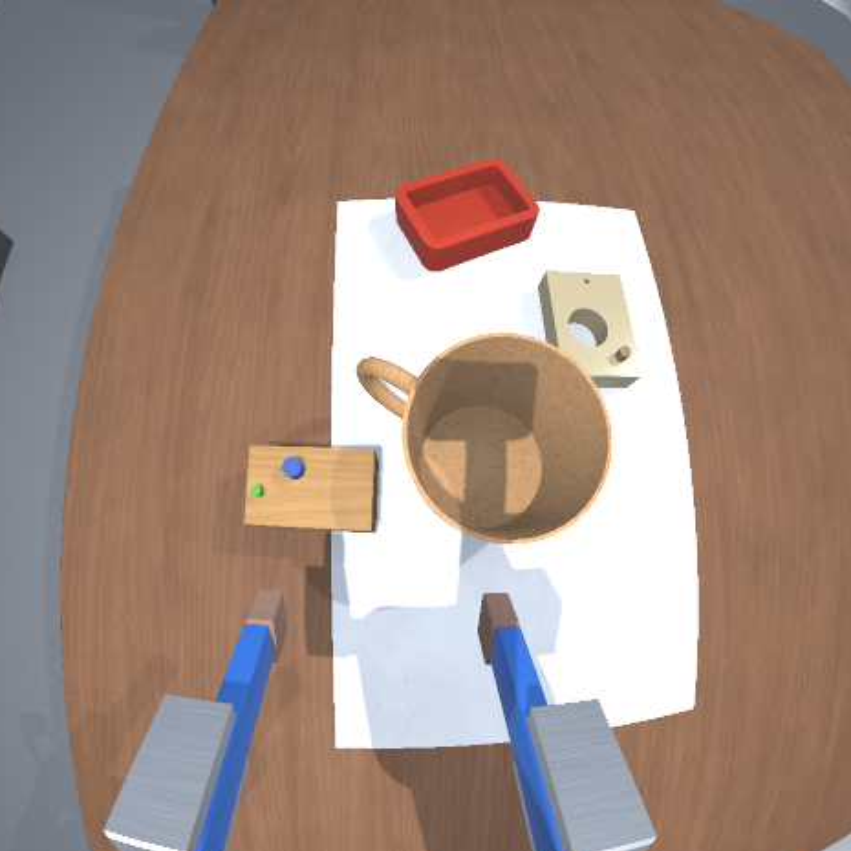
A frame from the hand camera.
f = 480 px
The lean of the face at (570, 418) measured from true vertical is 5 degrees.
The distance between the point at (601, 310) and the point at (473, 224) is 11 centimeters.
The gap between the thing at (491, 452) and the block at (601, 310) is 3 centimeters.
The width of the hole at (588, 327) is 3 centimeters.
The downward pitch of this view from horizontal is 76 degrees.
